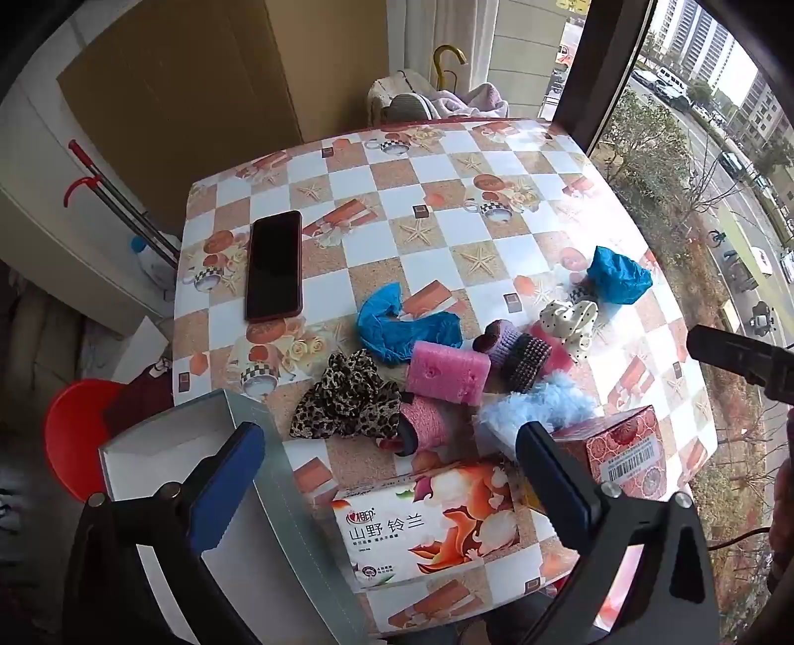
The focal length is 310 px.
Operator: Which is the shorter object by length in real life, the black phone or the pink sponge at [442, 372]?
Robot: The pink sponge.
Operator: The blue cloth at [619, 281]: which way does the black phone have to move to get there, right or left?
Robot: Right.
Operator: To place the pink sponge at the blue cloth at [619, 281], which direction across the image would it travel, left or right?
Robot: Right.
